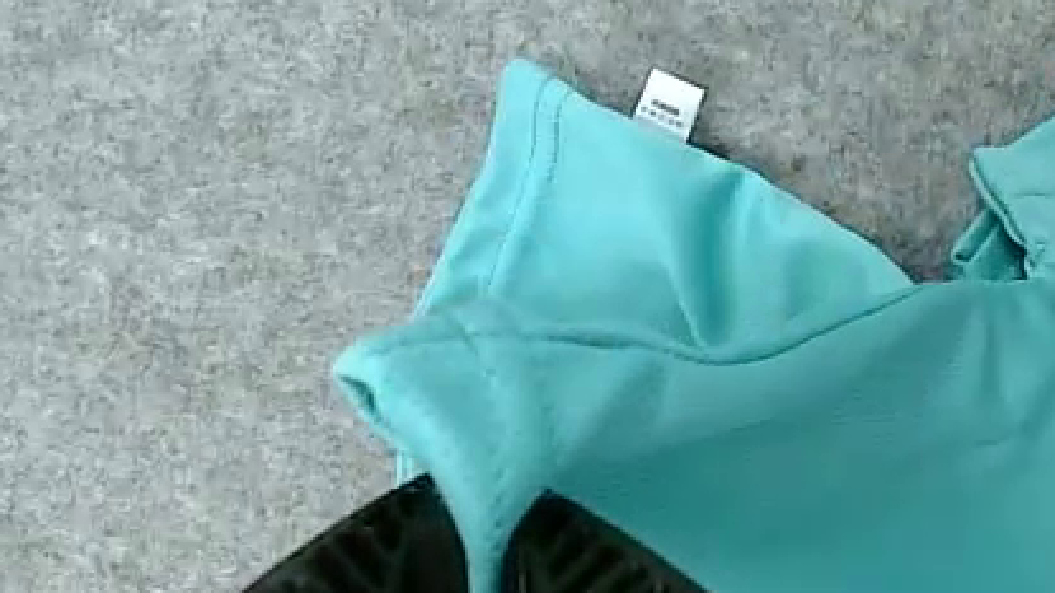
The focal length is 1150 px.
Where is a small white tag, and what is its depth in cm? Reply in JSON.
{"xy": [672, 103], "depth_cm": 30.9}
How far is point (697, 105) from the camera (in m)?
0.31
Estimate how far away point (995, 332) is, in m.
0.27
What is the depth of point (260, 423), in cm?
33.6
